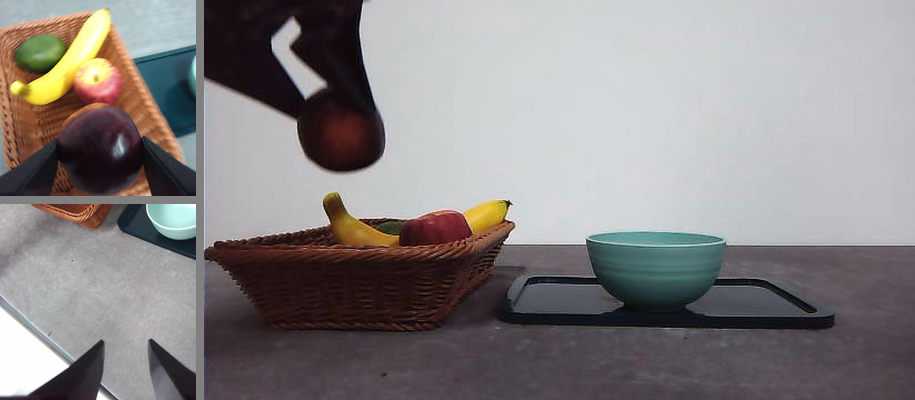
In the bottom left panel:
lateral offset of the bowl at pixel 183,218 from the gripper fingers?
Right: 10.7 cm.
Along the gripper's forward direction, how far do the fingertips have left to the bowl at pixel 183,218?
Approximately 27.1 cm.
